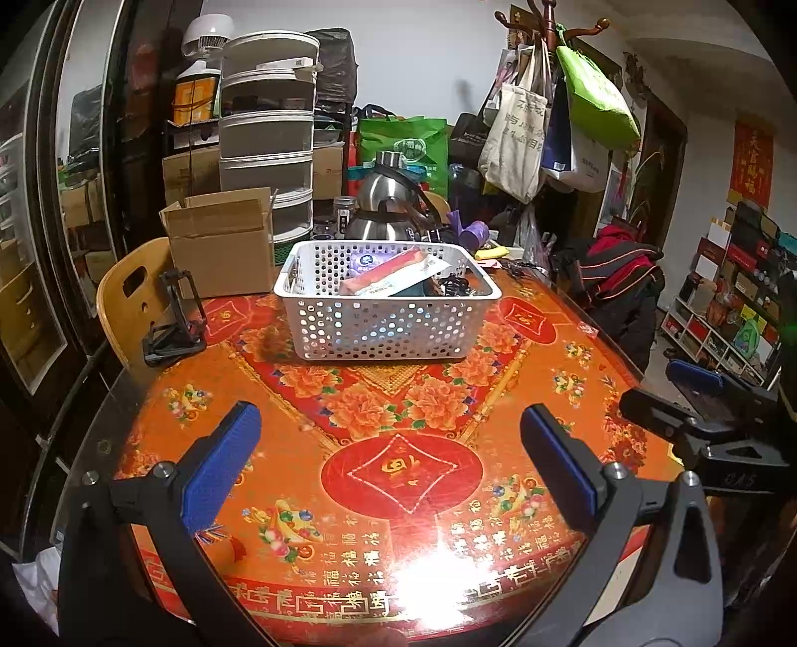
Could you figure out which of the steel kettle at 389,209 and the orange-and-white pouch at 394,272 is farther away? steel kettle
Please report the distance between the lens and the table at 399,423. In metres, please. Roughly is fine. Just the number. 0.37
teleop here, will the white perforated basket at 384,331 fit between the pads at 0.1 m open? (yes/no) no
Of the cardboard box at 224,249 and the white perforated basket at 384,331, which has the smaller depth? white perforated basket
